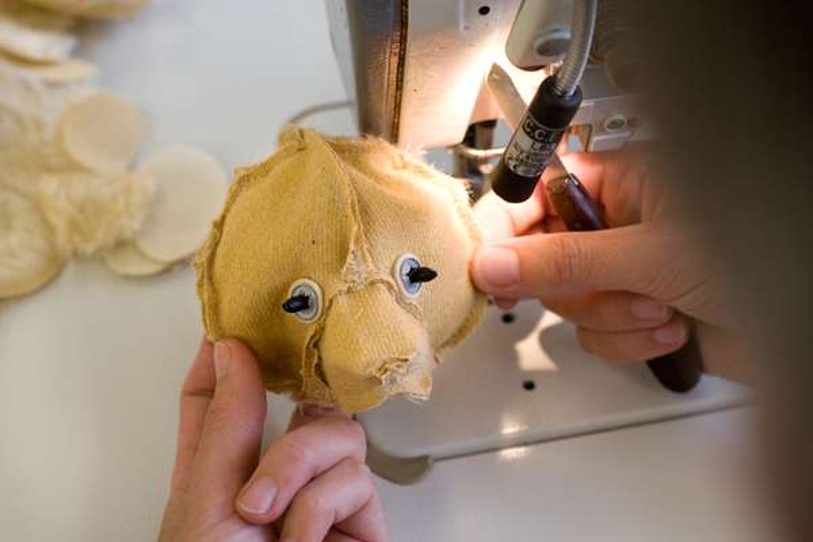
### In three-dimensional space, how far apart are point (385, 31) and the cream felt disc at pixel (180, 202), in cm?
Approximately 17.5 cm.

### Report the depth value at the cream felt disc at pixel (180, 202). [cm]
Approximately 40.8 cm.

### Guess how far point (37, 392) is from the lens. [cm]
Approximately 37.5 cm.

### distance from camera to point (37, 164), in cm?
Approximately 40.2 cm.

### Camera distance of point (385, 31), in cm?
Approximately 26.7 cm.

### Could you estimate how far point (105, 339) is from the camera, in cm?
Approximately 38.7 cm.

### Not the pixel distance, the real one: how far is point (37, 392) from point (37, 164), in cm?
Approximately 10.3 cm.

